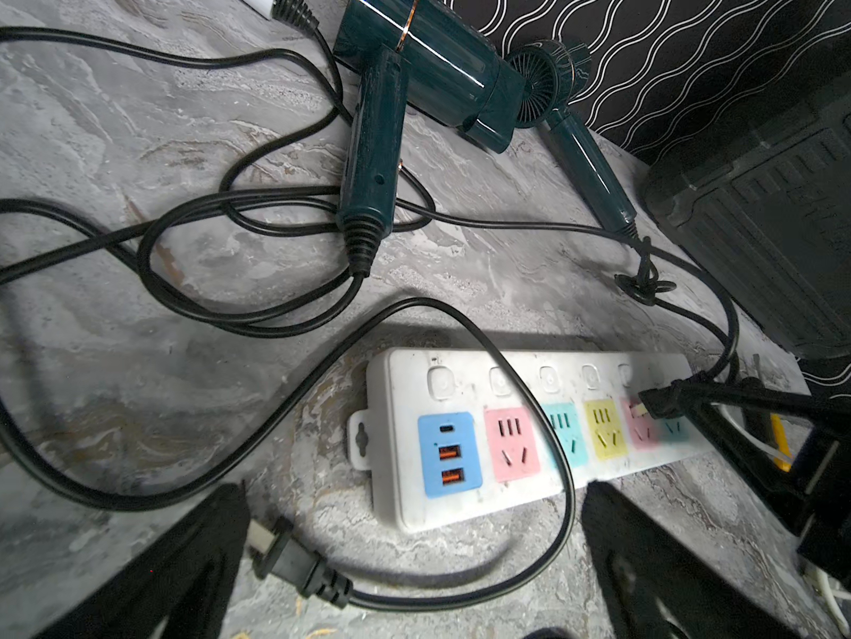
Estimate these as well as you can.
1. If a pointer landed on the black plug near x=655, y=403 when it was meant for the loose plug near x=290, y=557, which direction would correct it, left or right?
Left.
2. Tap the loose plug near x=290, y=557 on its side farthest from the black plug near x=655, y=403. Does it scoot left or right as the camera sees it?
Right.
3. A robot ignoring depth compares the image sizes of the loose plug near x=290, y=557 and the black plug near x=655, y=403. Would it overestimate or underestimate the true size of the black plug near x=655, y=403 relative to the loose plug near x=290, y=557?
Underestimate.
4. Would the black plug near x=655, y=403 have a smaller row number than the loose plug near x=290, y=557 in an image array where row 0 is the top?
Yes.
